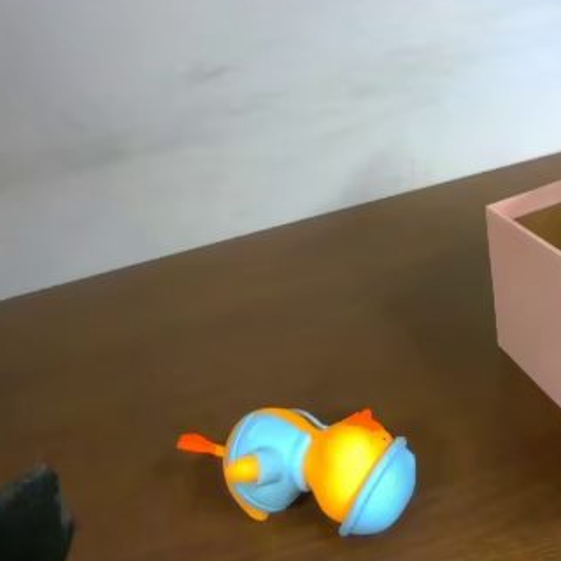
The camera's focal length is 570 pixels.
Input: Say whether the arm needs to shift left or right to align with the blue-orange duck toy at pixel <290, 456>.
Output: Left.
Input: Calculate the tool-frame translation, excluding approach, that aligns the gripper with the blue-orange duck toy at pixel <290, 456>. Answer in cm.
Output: 2.6cm to the left / 12.0cm down.
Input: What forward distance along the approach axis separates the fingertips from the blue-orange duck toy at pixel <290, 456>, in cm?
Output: 14.3cm.
